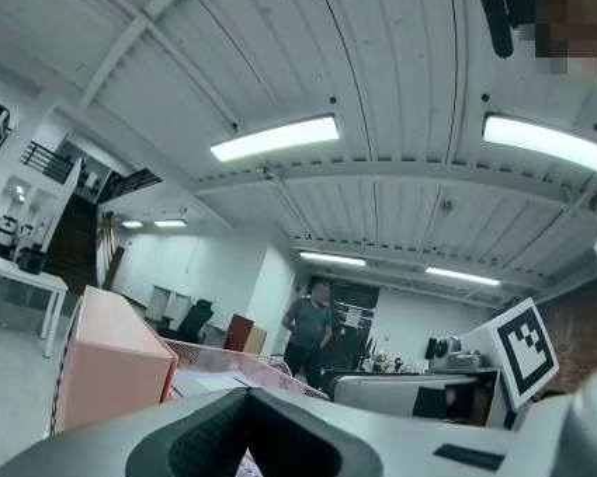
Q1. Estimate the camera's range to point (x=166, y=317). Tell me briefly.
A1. Looking through the camera, point (x=166, y=317) is about 109.8 inches away.

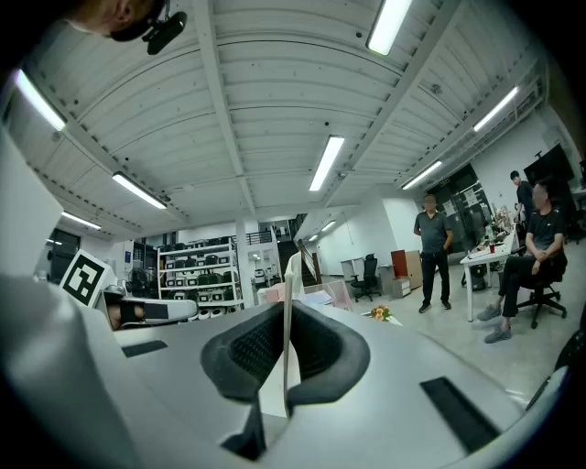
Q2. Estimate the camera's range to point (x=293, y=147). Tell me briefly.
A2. Looking through the camera, point (x=293, y=147) is about 76.3 inches away.

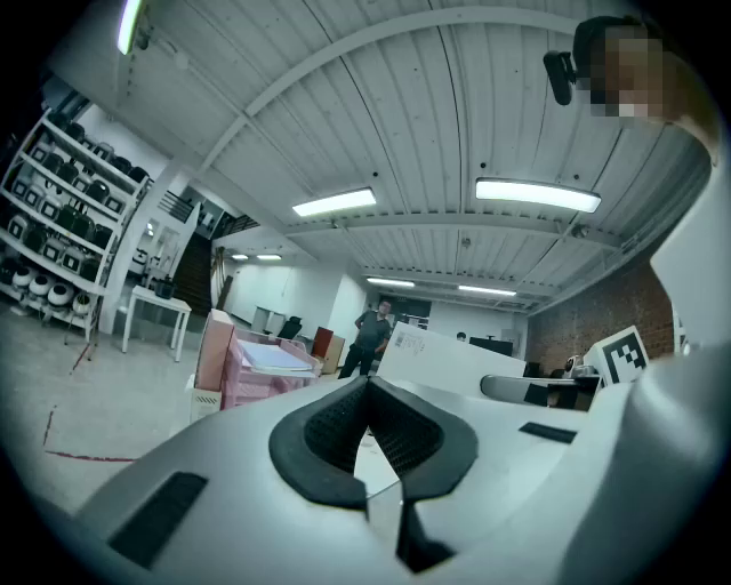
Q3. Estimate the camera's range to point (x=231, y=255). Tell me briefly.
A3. Looking through the camera, point (x=231, y=255) is about 192.9 inches away.

